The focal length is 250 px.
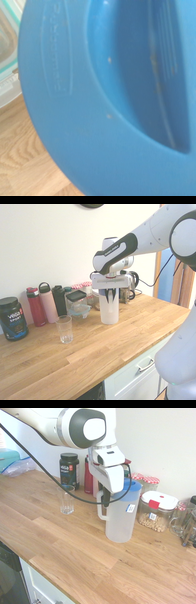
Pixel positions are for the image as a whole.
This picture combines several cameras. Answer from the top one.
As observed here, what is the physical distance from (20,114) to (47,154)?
0.065 meters

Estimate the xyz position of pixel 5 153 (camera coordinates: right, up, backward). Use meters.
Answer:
(-0.117, -0.070, -0.320)

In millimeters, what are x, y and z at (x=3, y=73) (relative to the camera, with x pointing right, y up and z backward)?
(-100, 26, -267)

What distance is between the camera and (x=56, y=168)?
0.312 metres

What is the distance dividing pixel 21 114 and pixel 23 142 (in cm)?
3.6

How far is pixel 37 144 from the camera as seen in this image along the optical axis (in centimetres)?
32.0

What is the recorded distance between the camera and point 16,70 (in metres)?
0.273

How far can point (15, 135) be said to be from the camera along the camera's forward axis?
0.323 m

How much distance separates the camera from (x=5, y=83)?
0.274 m

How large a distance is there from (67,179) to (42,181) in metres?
0.030

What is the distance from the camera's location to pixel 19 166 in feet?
1.034

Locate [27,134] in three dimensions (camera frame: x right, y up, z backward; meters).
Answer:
(-0.090, -0.047, -0.323)

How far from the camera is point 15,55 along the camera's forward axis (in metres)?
0.270

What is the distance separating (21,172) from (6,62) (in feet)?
0.453

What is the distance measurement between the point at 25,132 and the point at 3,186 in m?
0.069

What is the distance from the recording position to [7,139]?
323mm

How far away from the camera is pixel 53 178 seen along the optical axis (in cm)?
31.0

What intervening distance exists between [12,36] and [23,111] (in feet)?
0.327
